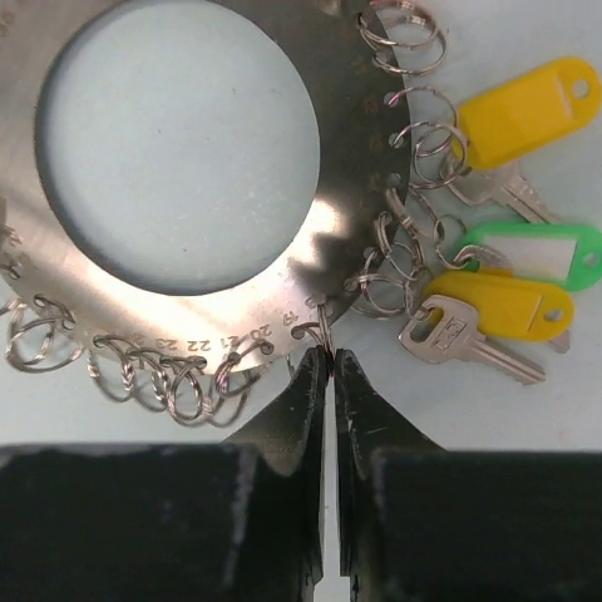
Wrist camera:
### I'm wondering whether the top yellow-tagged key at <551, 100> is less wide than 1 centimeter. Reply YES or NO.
NO.

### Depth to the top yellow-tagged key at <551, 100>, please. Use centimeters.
14.9

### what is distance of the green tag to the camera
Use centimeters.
15.9

